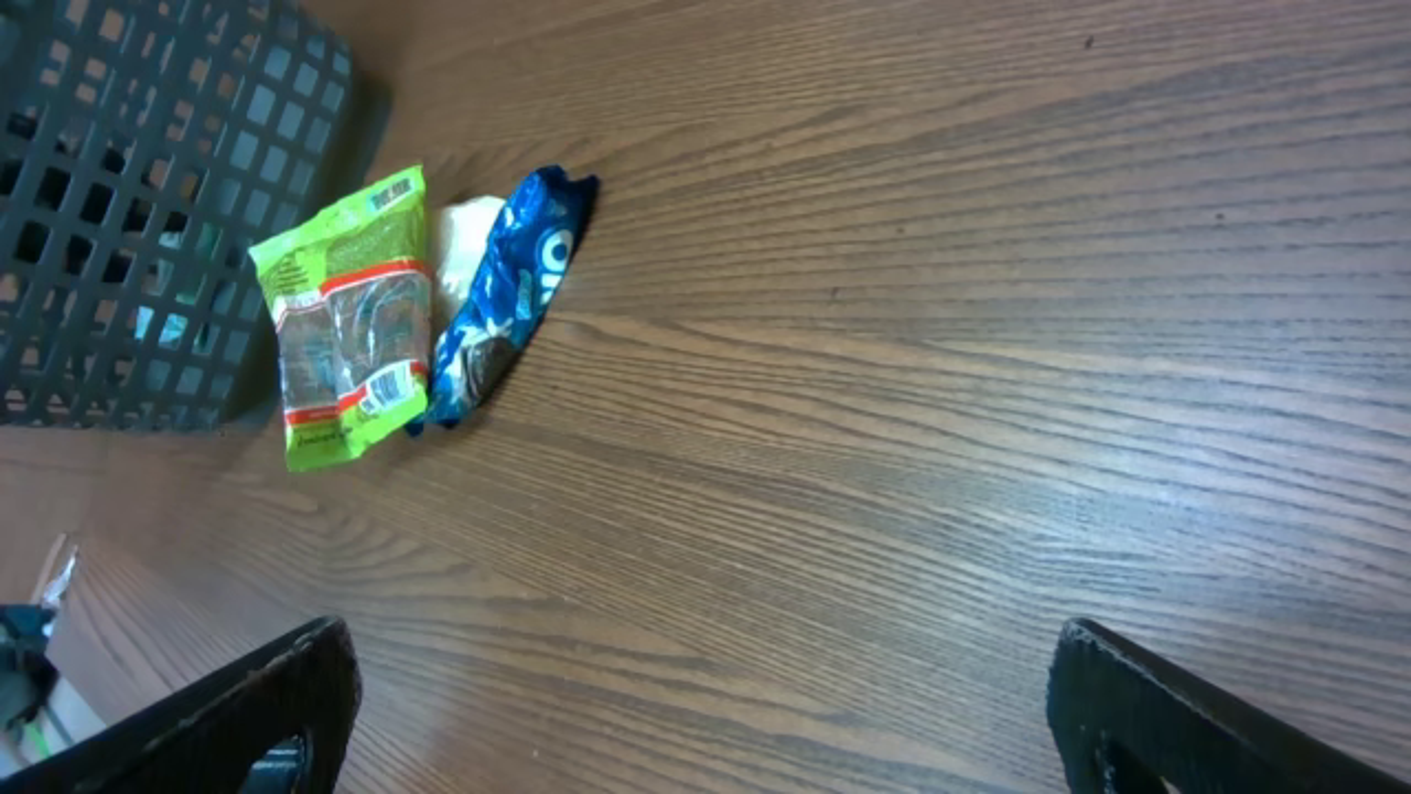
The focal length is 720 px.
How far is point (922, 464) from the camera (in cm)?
30.7
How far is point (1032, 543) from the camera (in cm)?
27.7
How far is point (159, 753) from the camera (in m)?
0.06
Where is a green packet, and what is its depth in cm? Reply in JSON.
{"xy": [340, 267], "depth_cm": 46.4}
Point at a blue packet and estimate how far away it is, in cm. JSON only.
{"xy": [541, 221], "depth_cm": 42.6}
